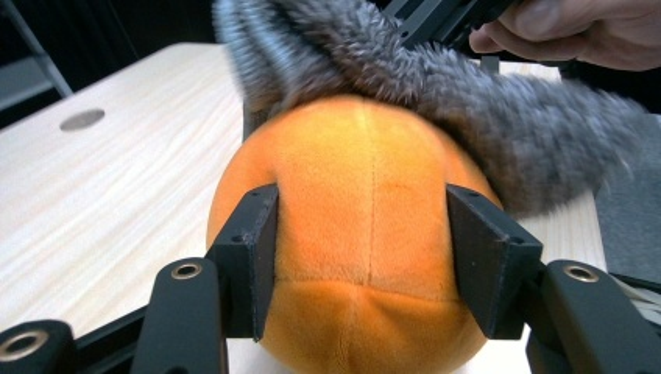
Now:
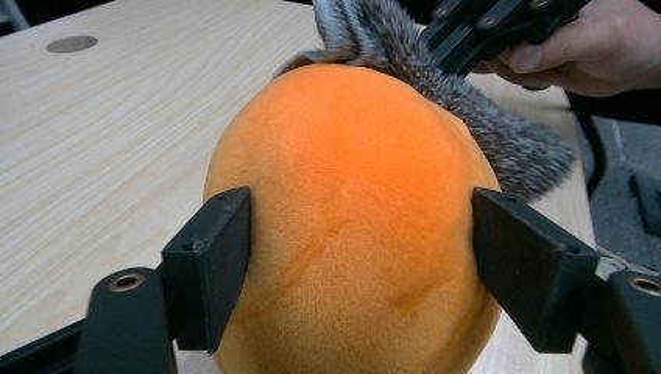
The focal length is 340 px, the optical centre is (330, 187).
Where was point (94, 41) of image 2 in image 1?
[102, 114]
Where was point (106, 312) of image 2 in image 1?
on the gripper
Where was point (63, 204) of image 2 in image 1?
[55, 296]
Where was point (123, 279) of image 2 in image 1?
on the gripper
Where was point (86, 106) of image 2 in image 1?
[88, 184]
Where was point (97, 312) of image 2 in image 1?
on the gripper
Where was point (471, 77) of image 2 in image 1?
hidden
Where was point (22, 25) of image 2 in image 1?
[65, 89]
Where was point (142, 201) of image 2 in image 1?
[129, 287]
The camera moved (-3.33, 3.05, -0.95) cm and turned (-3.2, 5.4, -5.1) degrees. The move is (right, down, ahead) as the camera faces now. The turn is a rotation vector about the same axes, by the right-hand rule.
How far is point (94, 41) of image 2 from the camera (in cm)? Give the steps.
Same point in image 1: (102, 114)
Lens distortion: small
With the camera's turn undone = (102, 114) rotated by (3.2, -5.4, 5.1) degrees = (57, 64)
Parallax in x = 57 - 94 = -37 px
Pixels from centre = 57 - 330 = -273 px
Depth = (focal length * move right - pixels from centre * move ahead) / parallax = (340 * (-3.33) - (-273) * (-0.95)) / (-37) = (-1132.2 - 259.35) / (-37) = -1391.55 / (-37) = 37.6 cm
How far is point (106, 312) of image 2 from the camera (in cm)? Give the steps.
Same point in image 1: it moves with the camera, so can't triangulate
Estimated depth ~ 5.4 cm
